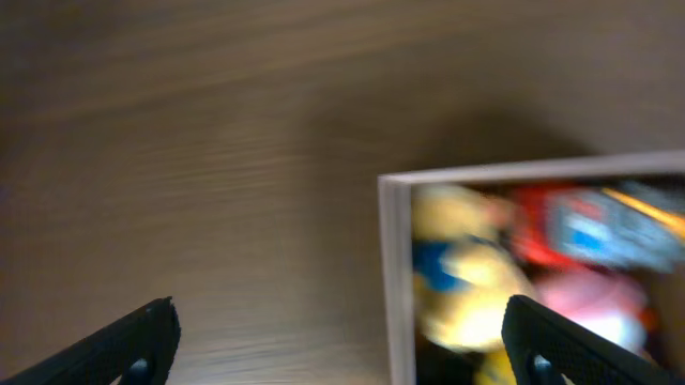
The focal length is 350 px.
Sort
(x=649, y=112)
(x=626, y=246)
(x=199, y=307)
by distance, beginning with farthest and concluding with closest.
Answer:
(x=199, y=307)
(x=649, y=112)
(x=626, y=246)

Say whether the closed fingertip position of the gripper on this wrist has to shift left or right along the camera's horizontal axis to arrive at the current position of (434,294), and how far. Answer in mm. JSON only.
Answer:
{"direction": "right", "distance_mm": 61}

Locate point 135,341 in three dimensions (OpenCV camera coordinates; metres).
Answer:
(-0.046, 0.033, 0.076)

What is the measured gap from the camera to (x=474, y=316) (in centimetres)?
22.7

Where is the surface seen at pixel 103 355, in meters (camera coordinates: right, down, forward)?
(-0.047, 0.032, 0.067)

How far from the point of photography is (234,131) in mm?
328

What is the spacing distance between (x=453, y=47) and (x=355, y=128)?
0.108 meters

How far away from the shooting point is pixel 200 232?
330 mm

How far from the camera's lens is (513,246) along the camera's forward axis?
0.240 meters

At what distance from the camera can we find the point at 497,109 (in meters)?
0.289

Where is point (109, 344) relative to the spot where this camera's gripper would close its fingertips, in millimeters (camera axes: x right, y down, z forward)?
(-46, -3, -27)

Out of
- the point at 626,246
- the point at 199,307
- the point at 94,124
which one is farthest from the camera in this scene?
the point at 94,124

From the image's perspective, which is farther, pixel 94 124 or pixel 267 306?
pixel 94 124

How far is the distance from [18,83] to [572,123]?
54.7cm

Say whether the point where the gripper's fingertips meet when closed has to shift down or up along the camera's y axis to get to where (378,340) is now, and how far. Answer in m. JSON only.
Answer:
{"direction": "down", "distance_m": 0.093}

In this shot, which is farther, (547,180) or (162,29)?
(162,29)

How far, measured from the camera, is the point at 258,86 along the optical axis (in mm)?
325

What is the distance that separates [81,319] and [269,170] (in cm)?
24.8

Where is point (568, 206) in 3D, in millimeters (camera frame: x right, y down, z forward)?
(139, 8, 213)

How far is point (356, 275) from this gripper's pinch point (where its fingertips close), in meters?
0.212

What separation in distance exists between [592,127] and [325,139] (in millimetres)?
219

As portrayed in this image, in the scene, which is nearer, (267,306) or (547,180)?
(547,180)

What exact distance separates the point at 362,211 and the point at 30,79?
15.11 inches

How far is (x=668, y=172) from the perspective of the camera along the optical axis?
227mm

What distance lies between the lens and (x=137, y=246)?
13.40 inches

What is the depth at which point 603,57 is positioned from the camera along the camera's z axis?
27.7cm

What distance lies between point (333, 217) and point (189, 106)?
0.585 feet
